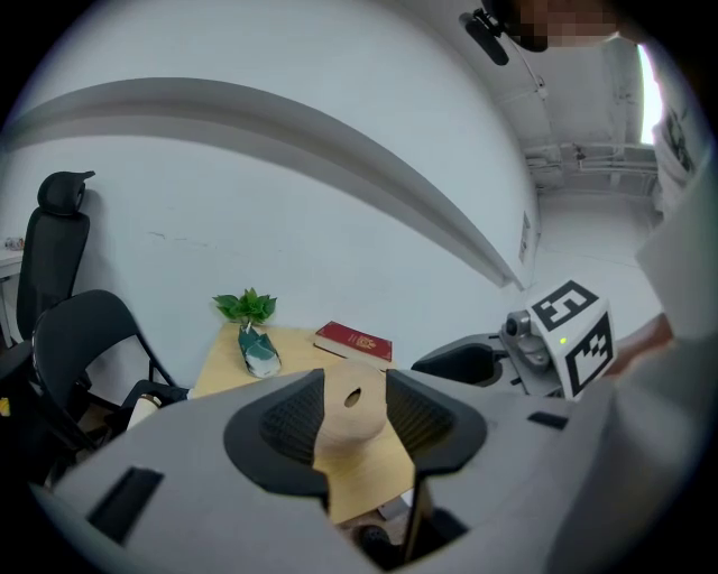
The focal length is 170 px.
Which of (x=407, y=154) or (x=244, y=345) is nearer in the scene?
(x=244, y=345)

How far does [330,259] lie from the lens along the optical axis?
0.676m

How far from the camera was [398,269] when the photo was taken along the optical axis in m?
0.852

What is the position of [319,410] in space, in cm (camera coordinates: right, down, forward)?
(-2.9, 9.0, 10.4)

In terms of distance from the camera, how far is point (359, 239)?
0.715 m

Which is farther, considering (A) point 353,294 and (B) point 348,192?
(A) point 353,294

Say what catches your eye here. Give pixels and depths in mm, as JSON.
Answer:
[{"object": "box", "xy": [352, 412], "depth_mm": 273}]

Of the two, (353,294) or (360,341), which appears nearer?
(360,341)

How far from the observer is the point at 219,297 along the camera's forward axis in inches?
19.62

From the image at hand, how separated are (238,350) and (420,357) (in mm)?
1103

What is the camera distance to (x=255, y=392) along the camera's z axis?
77 millimetres

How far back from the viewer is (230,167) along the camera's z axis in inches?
16.80

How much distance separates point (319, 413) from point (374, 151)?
2.454 ft

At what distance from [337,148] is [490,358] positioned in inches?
31.21

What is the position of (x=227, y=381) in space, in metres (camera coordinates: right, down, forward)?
(-0.299, 0.215, 0.295)

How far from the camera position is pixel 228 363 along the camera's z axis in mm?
348

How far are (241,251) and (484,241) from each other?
138.5 centimetres

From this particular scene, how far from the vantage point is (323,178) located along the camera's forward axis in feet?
1.925
